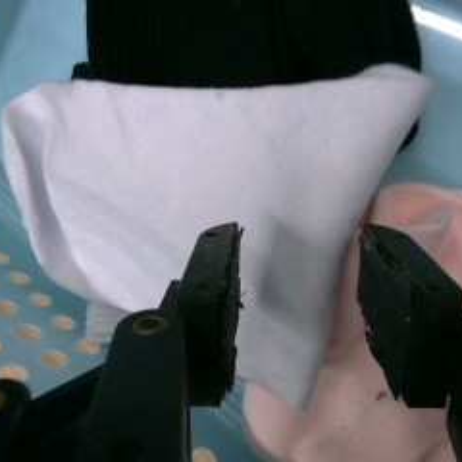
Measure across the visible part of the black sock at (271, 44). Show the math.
Physical span ≈ 11.3 cm
Edge pixels: (87, 44), (418, 44)
Span in pixels = 418 − 87 = 331 px
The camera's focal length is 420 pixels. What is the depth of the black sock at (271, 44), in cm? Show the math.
Distance = focal length × physical span ÷ span in pixels = 420 × 11.3 ÷ 331 = 14.3 cm
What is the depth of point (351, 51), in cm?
12.8
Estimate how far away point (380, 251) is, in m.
0.089
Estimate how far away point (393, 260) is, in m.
0.083
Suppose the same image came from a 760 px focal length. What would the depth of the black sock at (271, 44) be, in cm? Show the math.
Distance = focal length × physical span ÷ span in pixels = 760 × 11.3 ÷ 331 = 25.9 cm
